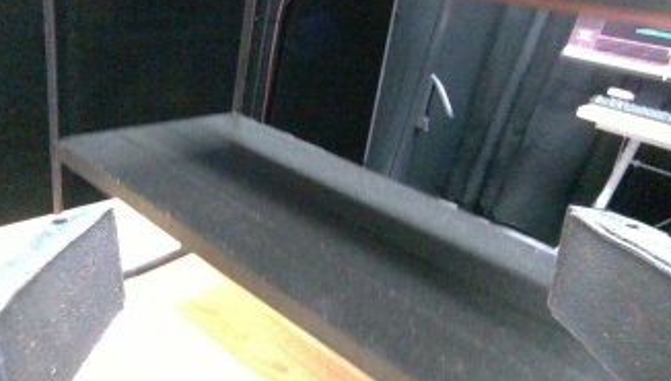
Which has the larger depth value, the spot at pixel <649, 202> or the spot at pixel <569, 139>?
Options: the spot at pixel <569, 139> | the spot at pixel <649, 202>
the spot at pixel <569, 139>
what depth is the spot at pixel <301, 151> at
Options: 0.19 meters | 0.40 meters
0.40 meters
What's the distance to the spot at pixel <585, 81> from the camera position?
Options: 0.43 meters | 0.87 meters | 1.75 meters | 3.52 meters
1.75 meters
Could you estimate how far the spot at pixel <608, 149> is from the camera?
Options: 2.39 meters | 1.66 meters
1.66 meters
